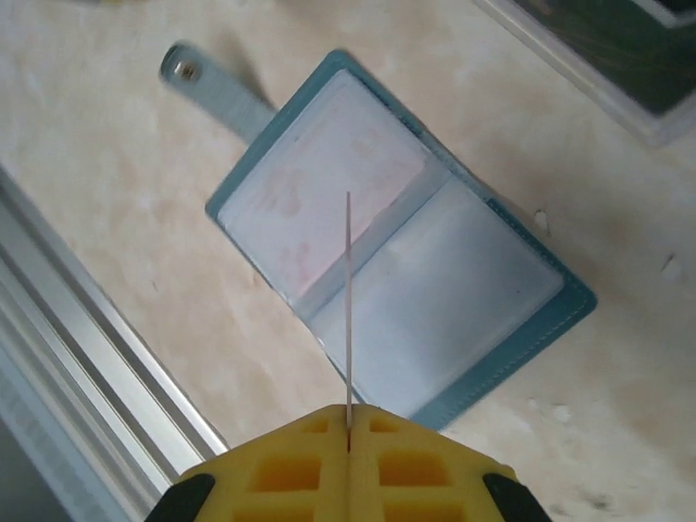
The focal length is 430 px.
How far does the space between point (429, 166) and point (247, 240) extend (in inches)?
3.69

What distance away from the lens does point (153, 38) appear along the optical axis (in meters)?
0.230

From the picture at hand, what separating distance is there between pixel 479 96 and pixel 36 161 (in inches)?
10.34

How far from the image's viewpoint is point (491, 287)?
0.166 m

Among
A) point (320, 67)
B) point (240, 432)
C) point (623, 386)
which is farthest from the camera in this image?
point (240, 432)

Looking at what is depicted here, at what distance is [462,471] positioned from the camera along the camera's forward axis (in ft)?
0.210

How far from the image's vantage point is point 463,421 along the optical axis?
0.635 feet

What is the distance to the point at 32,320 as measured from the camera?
271mm

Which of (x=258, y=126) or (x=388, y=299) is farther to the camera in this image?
(x=258, y=126)

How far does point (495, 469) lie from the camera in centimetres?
6.5

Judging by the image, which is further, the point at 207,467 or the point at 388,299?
the point at 388,299

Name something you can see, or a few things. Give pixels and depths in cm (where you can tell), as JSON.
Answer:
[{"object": "card holder", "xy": [457, 283], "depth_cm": 17.3}, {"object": "credit card", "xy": [348, 306]}, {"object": "aluminium rail", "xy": [88, 306], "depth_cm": 25.8}]

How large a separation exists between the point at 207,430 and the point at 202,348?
4.7 cm

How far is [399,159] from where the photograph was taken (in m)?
0.186

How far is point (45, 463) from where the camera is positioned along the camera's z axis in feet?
0.898

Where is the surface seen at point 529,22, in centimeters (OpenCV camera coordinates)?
(7.4, -10.0, 17.3)

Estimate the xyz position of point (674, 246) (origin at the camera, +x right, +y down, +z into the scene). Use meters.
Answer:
(0.126, -0.007, 0.164)

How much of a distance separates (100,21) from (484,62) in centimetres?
21.4
